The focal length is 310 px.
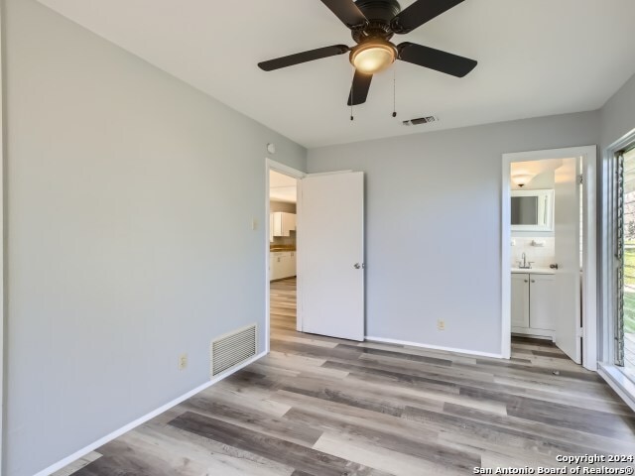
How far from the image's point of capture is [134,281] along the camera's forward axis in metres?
2.08

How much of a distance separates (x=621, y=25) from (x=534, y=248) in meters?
3.12

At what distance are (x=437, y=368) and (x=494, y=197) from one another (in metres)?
1.82

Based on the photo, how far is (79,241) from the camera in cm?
178

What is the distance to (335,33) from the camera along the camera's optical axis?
1.83 m

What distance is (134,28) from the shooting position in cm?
182

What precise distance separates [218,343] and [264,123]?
7.29 ft

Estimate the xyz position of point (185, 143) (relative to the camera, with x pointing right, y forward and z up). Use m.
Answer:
(-1.03, 2.44, 0.74)

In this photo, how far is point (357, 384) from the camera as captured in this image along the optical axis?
8.87 feet

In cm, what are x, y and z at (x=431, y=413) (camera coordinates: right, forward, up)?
(81, 224, -125)

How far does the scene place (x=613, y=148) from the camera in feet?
8.77

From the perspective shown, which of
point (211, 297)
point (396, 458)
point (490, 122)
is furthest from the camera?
point (490, 122)

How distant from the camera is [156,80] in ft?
7.29

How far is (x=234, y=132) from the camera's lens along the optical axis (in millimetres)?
2939

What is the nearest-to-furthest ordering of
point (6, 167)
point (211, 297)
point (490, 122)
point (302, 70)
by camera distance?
point (6, 167) → point (302, 70) → point (211, 297) → point (490, 122)

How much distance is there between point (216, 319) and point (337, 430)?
135 centimetres

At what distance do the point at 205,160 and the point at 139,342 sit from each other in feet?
4.83

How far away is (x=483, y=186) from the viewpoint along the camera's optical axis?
10.8ft

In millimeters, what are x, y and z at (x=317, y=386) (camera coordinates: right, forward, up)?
(4, 2666, -1259)

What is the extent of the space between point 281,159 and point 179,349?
89.3 inches

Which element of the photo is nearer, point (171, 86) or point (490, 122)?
point (171, 86)

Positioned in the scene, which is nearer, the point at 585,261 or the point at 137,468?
the point at 137,468

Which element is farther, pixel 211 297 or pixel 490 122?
pixel 490 122
